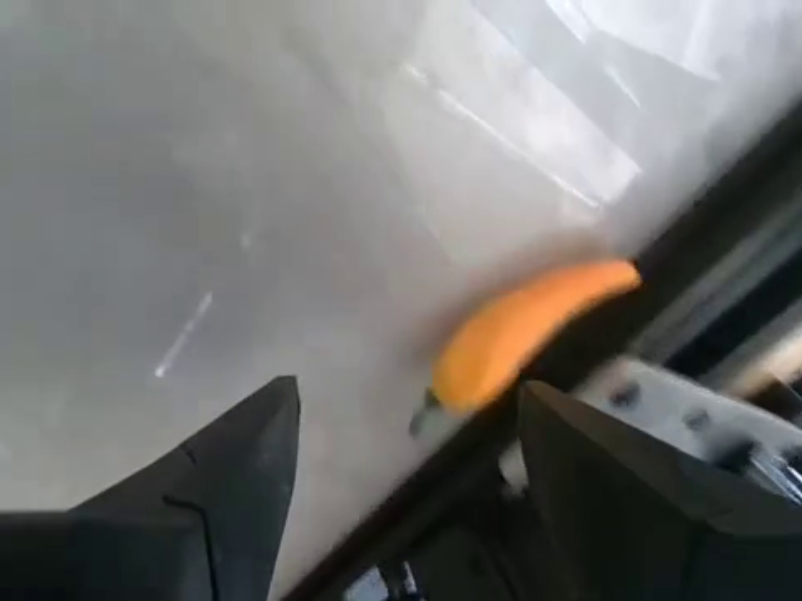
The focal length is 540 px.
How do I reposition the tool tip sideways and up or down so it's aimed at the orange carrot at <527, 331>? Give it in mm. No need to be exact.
Right: 28 mm, up: 5 mm.

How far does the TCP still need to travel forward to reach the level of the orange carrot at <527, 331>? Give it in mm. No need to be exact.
23 mm.

